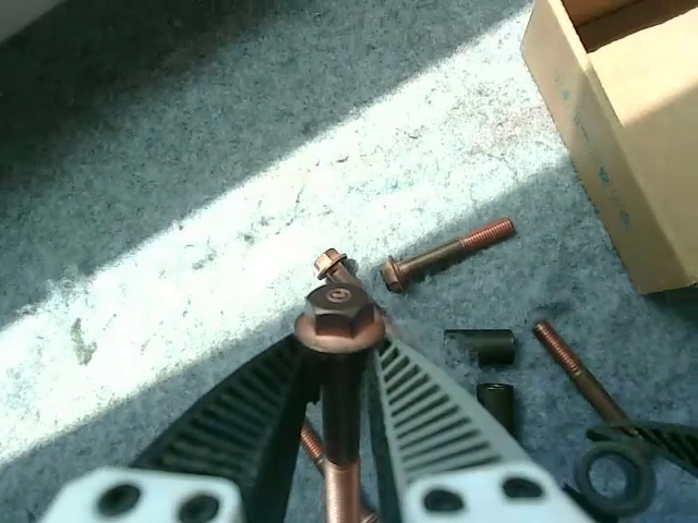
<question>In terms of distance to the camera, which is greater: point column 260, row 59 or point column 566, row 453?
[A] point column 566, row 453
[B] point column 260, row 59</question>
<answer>B</answer>
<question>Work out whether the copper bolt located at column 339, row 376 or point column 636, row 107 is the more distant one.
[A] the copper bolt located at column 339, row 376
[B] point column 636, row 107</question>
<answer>B</answer>
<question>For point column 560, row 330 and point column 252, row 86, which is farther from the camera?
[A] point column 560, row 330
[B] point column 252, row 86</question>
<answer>B</answer>
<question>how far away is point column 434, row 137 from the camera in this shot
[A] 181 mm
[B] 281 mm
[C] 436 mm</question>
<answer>B</answer>
